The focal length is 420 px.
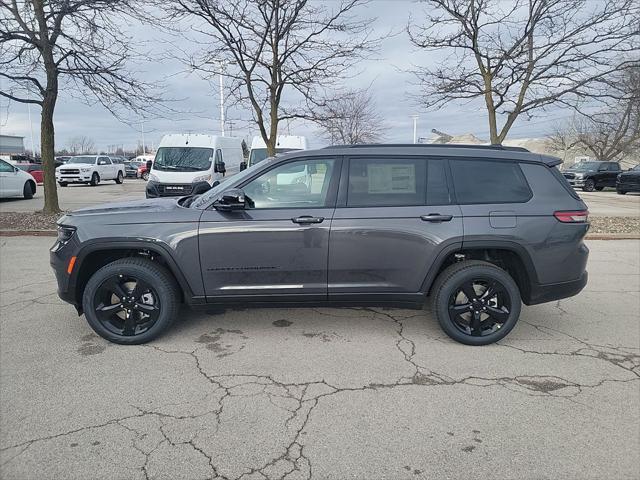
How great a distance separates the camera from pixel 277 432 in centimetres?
257

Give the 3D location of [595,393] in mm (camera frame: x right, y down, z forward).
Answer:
(2002, 1116, 3039)

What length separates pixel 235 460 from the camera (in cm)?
233

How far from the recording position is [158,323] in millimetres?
3727

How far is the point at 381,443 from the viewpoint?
2.48 m

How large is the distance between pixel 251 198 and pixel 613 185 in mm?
27795

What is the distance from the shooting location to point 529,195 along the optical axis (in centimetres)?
376

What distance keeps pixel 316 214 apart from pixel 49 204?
1010cm

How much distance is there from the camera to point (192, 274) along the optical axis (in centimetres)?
367

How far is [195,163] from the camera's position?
12844 millimetres

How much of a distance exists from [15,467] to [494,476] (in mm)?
2572

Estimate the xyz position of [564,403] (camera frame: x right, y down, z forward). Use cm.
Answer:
(170, 114, 291)

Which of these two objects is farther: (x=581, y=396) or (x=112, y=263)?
(x=112, y=263)

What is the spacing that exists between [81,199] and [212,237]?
1510 centimetres

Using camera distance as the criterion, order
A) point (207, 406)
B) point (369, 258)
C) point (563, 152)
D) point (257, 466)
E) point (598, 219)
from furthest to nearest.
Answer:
point (563, 152)
point (598, 219)
point (369, 258)
point (207, 406)
point (257, 466)

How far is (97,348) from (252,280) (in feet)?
4.85

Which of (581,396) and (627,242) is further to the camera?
(627,242)

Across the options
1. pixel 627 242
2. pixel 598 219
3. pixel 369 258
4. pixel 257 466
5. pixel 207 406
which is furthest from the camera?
pixel 598 219

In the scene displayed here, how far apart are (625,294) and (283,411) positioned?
493 cm

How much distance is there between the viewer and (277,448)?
95.7 inches

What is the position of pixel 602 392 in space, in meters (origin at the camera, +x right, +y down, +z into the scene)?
(2.06, 1.11, 3.05)

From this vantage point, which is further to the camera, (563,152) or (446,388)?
(563,152)

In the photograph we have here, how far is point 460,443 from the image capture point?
249cm
